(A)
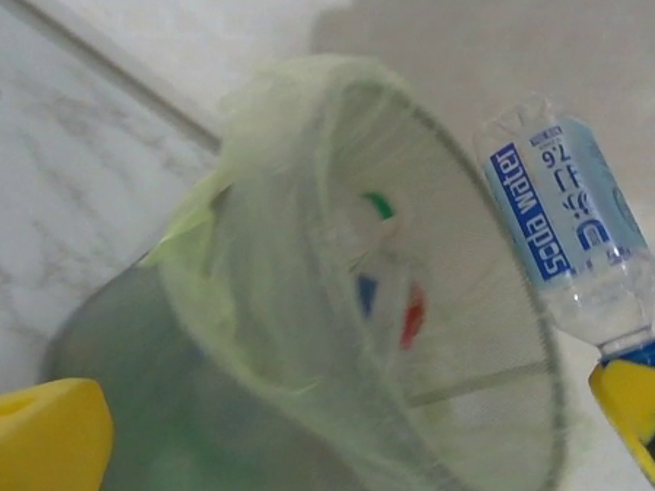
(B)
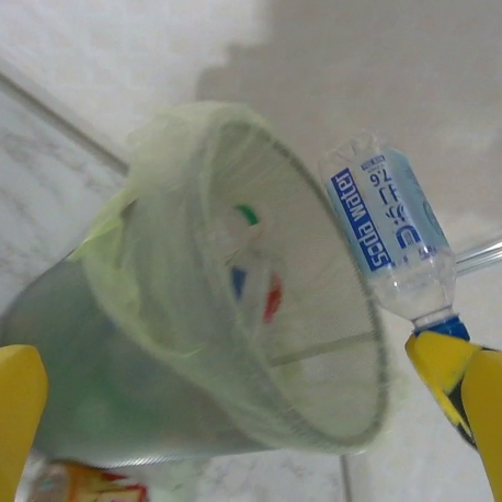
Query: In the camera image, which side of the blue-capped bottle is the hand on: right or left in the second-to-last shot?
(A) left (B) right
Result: (A) left
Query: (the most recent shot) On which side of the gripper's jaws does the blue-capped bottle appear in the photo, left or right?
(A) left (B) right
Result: (B) right
